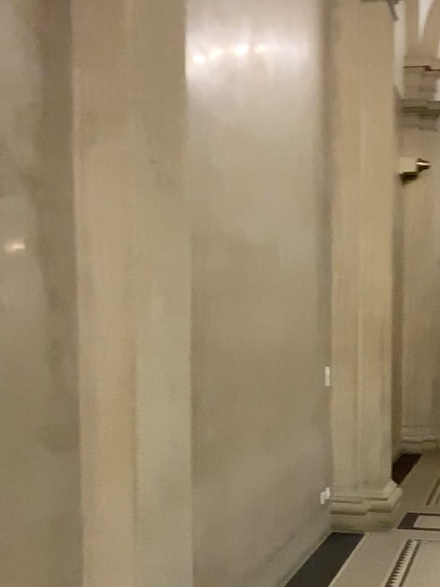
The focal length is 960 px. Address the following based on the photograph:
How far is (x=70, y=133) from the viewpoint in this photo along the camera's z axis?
2919 millimetres

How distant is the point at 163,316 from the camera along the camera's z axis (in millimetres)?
3213

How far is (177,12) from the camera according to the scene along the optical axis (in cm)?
339

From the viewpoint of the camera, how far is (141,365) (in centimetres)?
308

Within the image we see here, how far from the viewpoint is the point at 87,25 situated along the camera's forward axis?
2.98 m

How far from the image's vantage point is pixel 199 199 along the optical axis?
164 inches

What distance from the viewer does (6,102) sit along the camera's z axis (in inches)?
104

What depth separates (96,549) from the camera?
2.91 meters

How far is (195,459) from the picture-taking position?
4.12m
